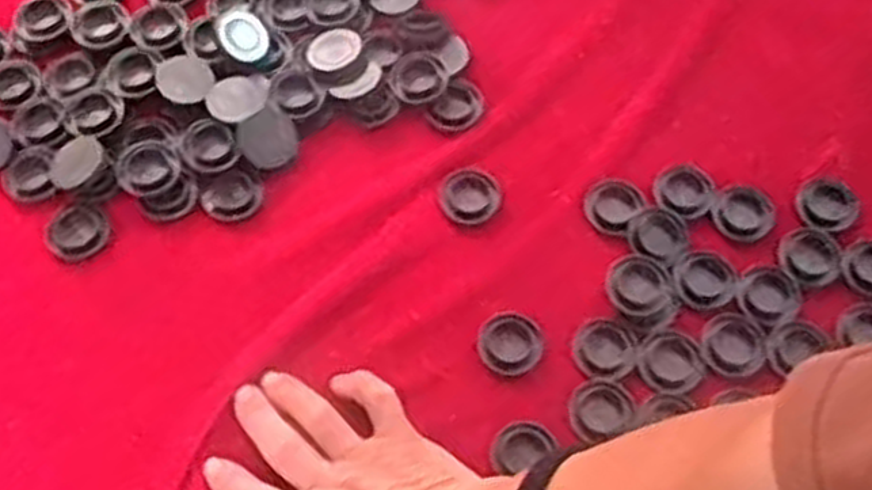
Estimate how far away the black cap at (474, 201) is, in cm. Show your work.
Edges: (438, 197), (502, 197)
Real span ≈ 3.6 cm
Span in the image = 502 − 438 = 64 px
Focal length ≈ 1080 px
Distance from the camera = focal length × real span ÷ span in the image = 1080 × 3.6 ÷ 64 = 60.8 cm
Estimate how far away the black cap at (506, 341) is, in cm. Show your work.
Edges: (476, 345), (544, 345)
Real span ≈ 3.5 cm
Span in the image = 544 − 476 = 68 px
Distance from the camera = focal length × real span ÷ span in the image = 1080 × 3.5 ÷ 68 = 55.6 cm
